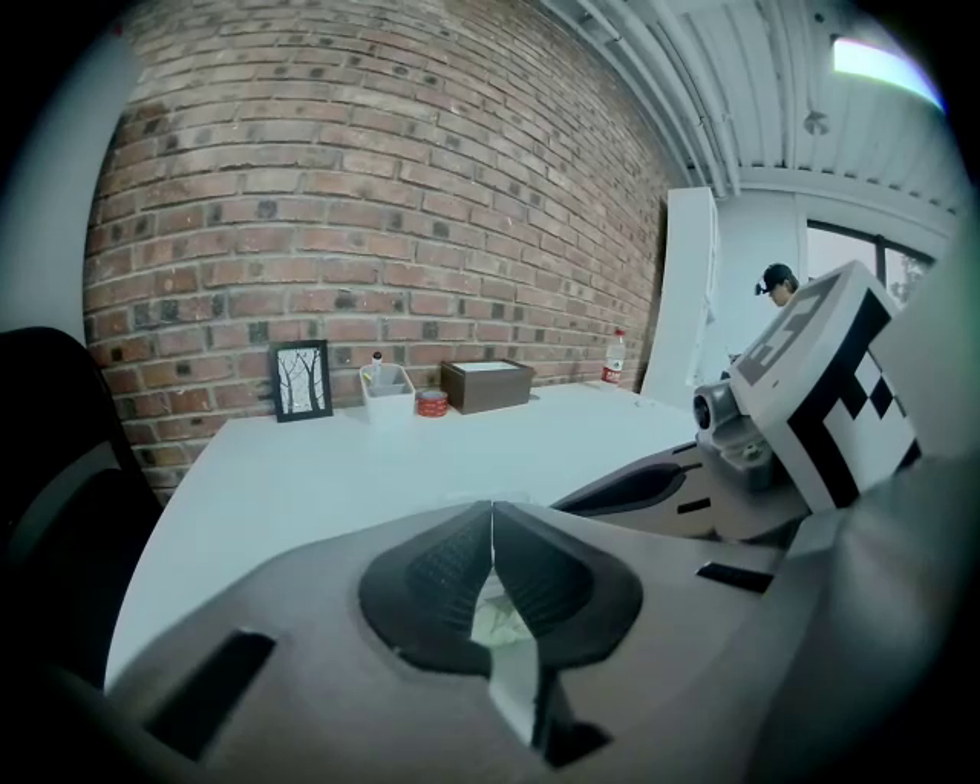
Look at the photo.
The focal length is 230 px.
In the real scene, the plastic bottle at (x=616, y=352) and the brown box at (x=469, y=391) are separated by 0.570 m, point to point.
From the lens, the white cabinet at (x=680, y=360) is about 1.071 m away.
